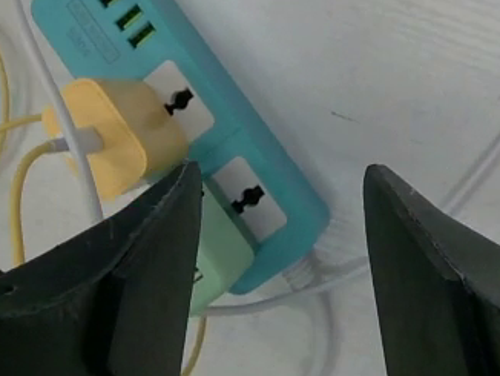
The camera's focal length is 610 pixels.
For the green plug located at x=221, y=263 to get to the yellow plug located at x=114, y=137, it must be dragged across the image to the left.
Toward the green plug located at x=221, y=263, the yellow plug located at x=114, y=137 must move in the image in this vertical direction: down.
